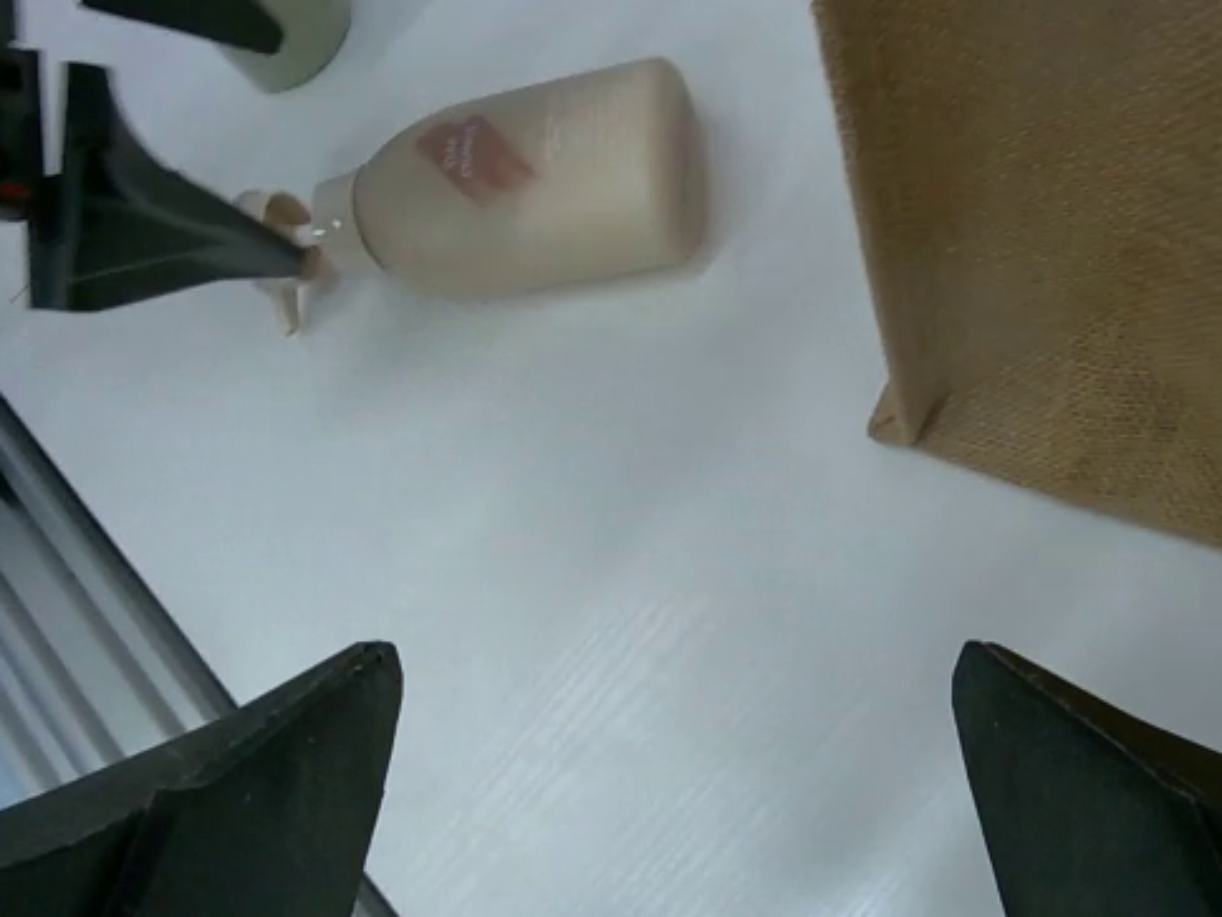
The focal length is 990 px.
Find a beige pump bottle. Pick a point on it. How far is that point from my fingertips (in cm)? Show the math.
Where the fingertips would meet: pixel (672, 668), depth ≈ 14.9 cm
Beige pump bottle: pixel (564, 180), depth ≈ 37.3 cm
Ahead = object depth − fingertip depth = 37.3 − 14.9 = 22.4 cm
Right of the fingertips ≈ -4.4 cm
Down from the fingertips ≈ -15.5 cm
Total distance = √(ahead² + right² + down²) = √(22.4² + (-4.4)² + (-15.5)²) = 27.6 cm
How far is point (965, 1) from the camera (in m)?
0.18
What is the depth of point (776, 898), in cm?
33.6
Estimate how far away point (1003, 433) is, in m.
0.34
